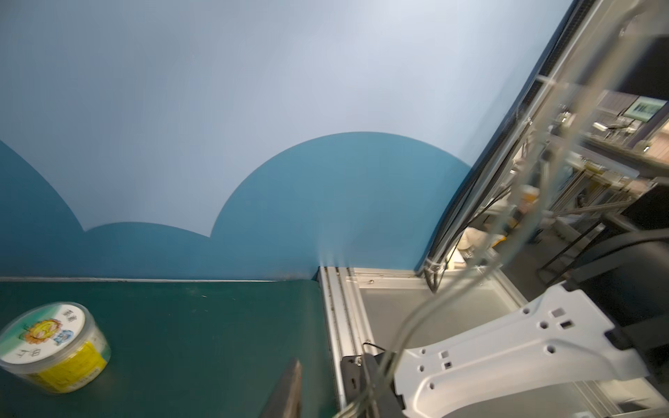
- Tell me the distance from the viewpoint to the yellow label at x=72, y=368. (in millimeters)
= 299
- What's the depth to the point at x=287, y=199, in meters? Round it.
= 0.45
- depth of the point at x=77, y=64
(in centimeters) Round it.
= 28
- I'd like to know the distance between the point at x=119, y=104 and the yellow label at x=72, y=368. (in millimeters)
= 325
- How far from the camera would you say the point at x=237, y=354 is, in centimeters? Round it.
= 40
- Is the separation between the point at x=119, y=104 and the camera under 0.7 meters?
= yes
